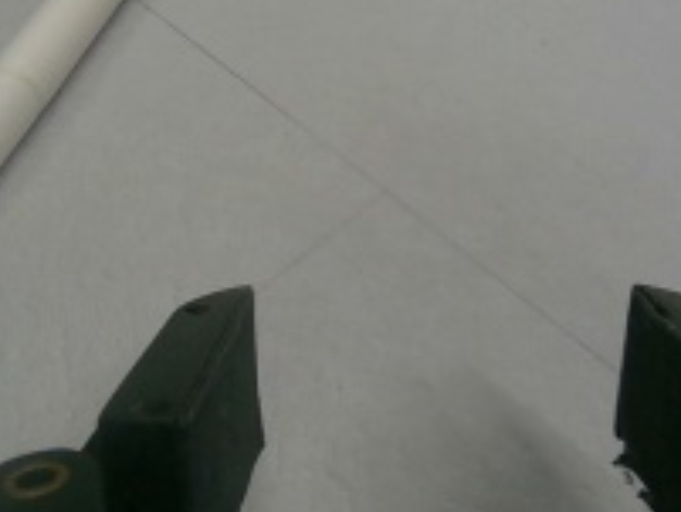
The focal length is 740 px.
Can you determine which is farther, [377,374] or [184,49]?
[184,49]

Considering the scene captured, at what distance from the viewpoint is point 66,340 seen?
0.444 feet

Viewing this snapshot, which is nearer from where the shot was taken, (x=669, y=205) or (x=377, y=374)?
(x=377, y=374)

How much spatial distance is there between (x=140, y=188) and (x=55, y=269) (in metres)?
0.02

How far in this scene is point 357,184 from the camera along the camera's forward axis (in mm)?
155

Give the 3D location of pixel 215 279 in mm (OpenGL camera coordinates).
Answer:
(-24, -5, -142)

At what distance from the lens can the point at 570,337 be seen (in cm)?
13.4

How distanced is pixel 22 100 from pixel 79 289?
0.146 feet

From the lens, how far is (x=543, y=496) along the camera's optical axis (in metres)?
0.12

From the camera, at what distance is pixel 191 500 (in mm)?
68

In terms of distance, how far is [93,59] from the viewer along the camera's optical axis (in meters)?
0.18

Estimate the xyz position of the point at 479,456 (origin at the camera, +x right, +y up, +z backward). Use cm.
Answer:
(2.4, -3.4, -12.2)

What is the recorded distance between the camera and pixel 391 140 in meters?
0.16

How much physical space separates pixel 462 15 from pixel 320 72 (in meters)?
0.04

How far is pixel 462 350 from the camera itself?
0.13 m

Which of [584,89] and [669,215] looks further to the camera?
[584,89]

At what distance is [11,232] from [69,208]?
0.039ft
